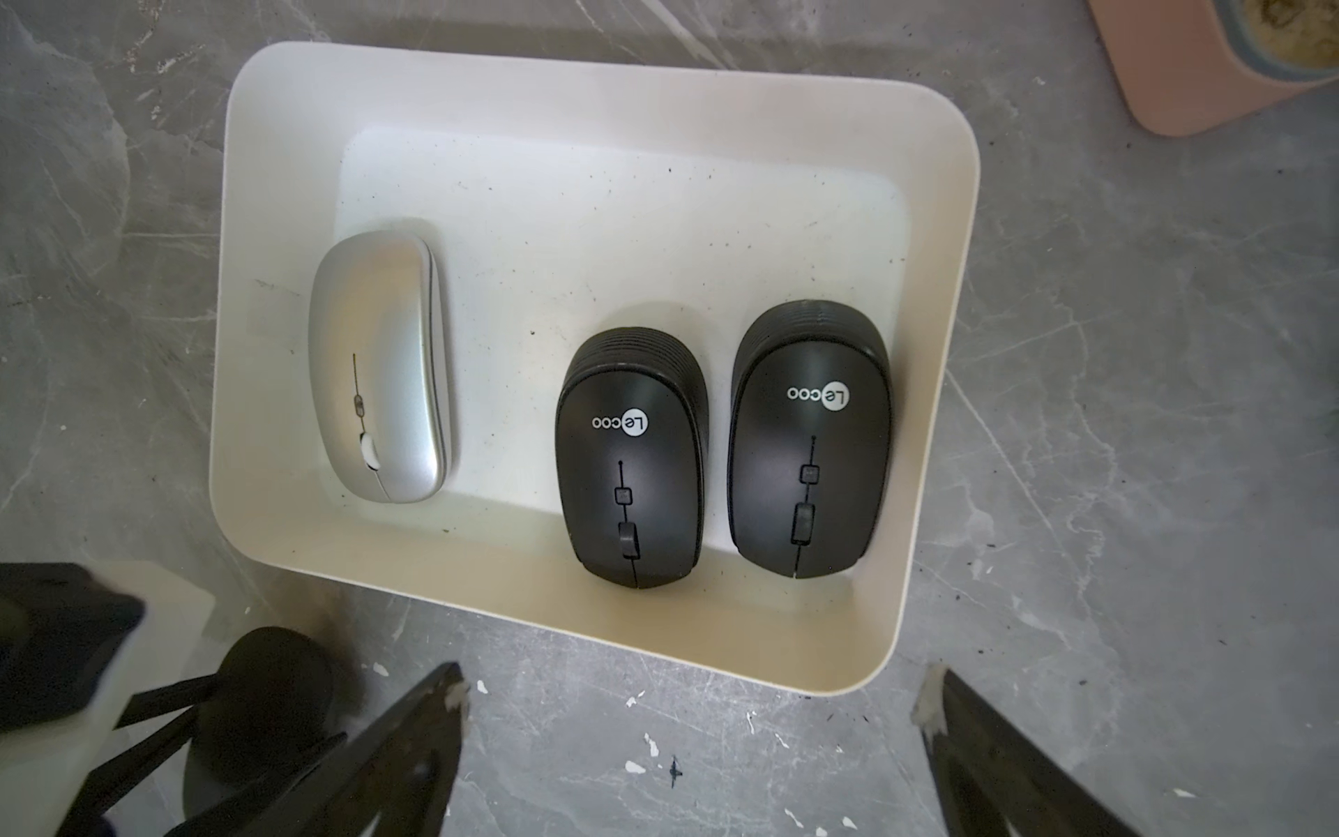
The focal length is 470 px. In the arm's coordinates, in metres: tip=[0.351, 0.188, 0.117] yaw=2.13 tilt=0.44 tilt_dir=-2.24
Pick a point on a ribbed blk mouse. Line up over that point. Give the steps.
Ribbed blk mouse: at (811, 402)
Going straight down, the gripper lands at: (727, 533)
Gap right in the picture ~ 0.030 m
Gap up in the picture ~ 0.053 m
Picture right, in the arm's axes = (cos(yaw), sin(yaw)) = (cos(2.13), sin(2.13)) = (-0.531, 0.848)
Picture up, in the arm's axes = (-sin(yaw), cos(yaw)) = (-0.848, -0.531)
Move = gap right * picture right + gap up * picture up = 0.030 * (-0.531, 0.848) + 0.053 * (-0.848, -0.531) = (-0.061, -0.003) m
New position = tip + move = (0.351, 0.188) + (-0.061, -0.003) = (0.290, 0.185) m
Length of the move = sqrt((-0.061)**2 + (-0.003)**2) = 0.061 m
Already lined up (within 0.02 m)? 0.061 >= 0.02, so no
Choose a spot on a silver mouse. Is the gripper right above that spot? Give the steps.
Silver mouse: at (374, 326)
Going straight down, the gripper lands at: (727, 533)
Gap right in the picture ~ -0.151 m
Gap up in the picture ~ 0.081 m
Picture right, in the arm's axes = (cos(yaw), sin(yaw)) = (cos(2.13), sin(2.13)) = (-0.531, 0.848)
Picture up, in the arm's axes = (-sin(yaw), cos(yaw)) = (-0.848, -0.531)
Move = gap right * picture right + gap up * picture up = -0.151 * (-0.531, 0.848) + 0.081 * (-0.848, -0.531) = (0.011, -0.171) m
New position = tip + move = (0.351, 0.188) + (0.011, -0.171) = (0.362, 0.017) m
Length of the move = sqrt(0.011**2 + (-0.171)**2) = 0.171 m
Lined up (within 0.02 m)? 0.171 >= 0.02, so no
